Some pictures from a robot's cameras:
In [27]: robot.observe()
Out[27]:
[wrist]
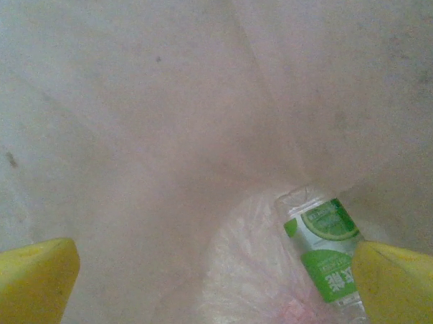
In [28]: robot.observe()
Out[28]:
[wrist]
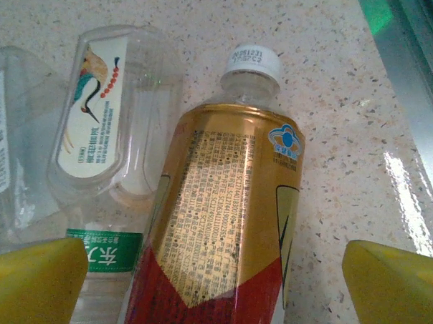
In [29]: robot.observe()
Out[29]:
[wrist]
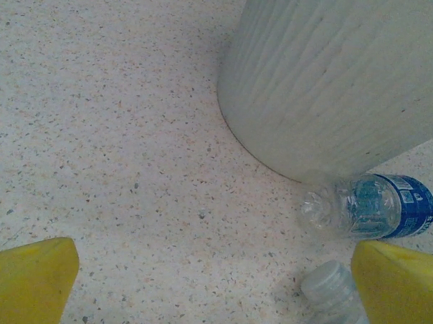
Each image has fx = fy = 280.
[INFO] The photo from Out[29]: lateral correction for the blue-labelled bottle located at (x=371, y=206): right
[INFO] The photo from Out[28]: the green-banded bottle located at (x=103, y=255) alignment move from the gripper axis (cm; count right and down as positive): [-5.2, 3.0]
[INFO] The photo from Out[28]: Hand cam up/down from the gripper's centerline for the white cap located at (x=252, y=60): up
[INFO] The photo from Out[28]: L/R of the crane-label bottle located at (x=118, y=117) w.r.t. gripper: left
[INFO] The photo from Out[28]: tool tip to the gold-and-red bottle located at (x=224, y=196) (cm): 2.1
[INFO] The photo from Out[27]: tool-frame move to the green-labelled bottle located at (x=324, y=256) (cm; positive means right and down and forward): [9.4, 11.2, 10.2]
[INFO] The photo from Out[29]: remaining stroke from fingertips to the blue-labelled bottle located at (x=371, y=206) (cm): 13.6
